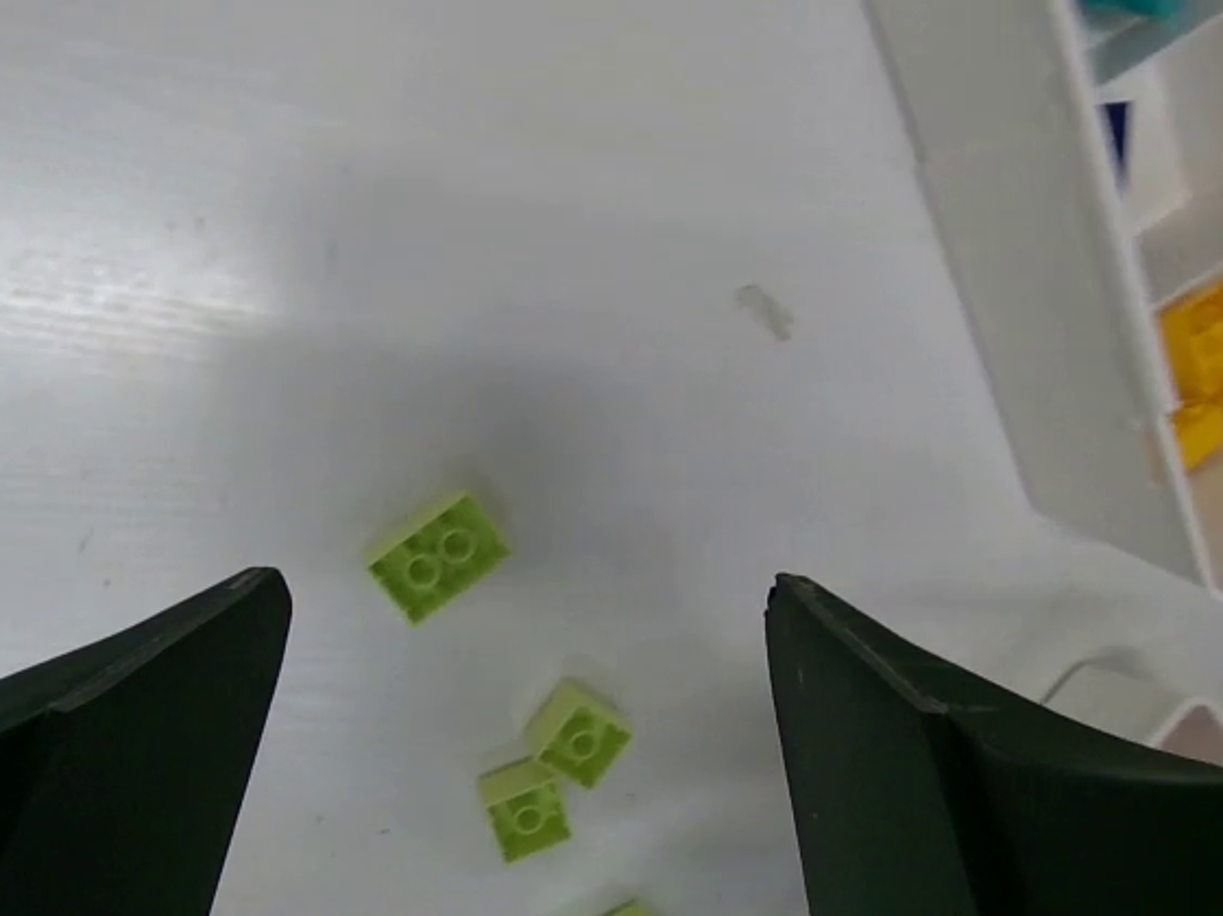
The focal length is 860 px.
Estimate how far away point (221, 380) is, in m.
0.30
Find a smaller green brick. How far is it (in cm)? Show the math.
Position in the image: (578, 733)
Endpoints: (543, 707), (613, 763)
Size in the image = √((613 − 543)² + (763 − 707)²) = 90 px
Physical size ≈ 3.8 cm
Distance = focal length × physical size ÷ size in the image = 860 × 3.8 ÷ 90 = 36.3 cm
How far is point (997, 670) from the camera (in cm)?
43.4
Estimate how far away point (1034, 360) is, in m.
0.35
